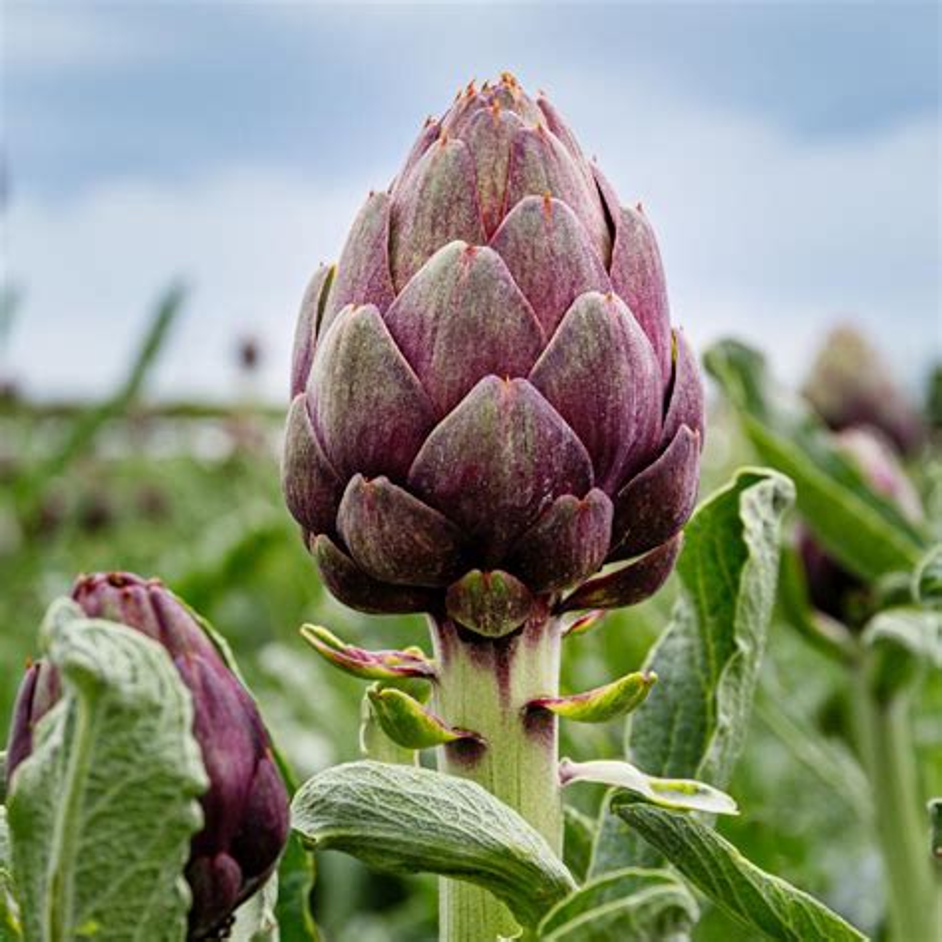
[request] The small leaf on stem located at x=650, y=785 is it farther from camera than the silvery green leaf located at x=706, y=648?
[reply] no
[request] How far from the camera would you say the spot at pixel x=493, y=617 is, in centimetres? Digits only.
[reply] 52.7
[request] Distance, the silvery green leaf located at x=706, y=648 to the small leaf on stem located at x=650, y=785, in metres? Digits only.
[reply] 0.087
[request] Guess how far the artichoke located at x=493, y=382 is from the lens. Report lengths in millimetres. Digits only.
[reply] 500
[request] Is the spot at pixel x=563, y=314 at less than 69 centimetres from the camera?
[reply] yes
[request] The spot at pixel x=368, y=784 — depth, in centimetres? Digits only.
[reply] 50.8
